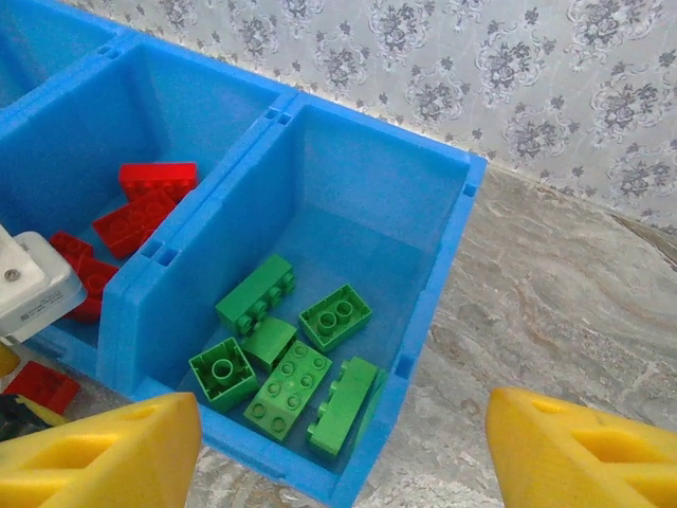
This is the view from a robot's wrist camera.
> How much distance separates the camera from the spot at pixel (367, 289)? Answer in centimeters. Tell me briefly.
Close to 35.3 centimeters.
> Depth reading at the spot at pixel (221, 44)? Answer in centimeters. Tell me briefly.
Somewhere near 52.8 centimeters.
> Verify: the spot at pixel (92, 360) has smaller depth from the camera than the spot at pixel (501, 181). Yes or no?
yes
